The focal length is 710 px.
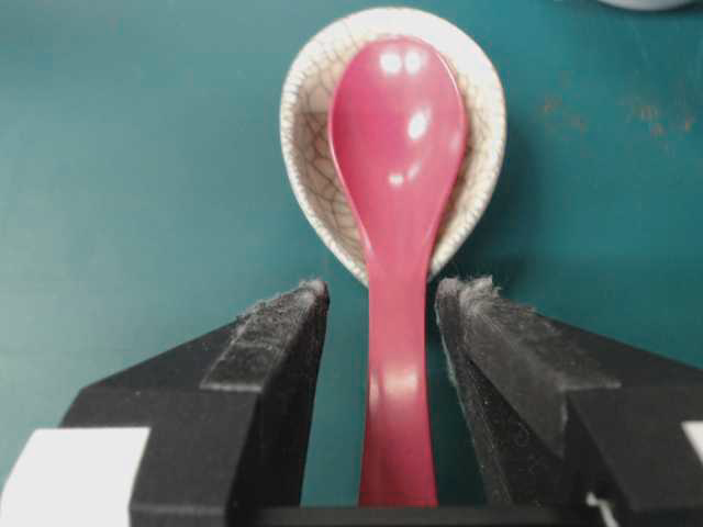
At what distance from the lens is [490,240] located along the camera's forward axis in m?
0.213

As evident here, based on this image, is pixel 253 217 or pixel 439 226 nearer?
pixel 439 226

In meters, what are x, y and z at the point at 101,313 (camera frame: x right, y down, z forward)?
(-0.069, 0.011, 0.202)

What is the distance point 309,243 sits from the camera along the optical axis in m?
0.213

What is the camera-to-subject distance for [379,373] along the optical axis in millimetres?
172

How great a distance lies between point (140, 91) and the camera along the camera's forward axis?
0.773ft

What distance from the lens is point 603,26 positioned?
0.817 ft

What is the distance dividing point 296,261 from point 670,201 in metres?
0.117

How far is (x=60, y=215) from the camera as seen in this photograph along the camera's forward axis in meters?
0.215

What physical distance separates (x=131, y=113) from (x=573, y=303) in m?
0.151

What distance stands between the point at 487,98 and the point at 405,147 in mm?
28

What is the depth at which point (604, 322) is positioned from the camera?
0.203 m

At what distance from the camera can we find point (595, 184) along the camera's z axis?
222 millimetres

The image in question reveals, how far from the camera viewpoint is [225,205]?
0.714 feet

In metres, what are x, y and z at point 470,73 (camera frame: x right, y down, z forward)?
(0.036, -0.058, 0.207)

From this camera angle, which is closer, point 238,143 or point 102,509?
point 102,509

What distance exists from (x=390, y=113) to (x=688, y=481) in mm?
145

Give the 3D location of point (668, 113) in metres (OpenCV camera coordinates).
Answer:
(0.105, -0.053, 0.234)

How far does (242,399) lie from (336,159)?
11.6cm

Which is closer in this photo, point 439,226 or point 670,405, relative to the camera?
point 670,405

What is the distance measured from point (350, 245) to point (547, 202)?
0.222 feet

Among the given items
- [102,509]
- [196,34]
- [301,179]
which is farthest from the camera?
[196,34]

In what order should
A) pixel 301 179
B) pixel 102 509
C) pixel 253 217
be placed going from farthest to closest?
pixel 253 217, pixel 301 179, pixel 102 509
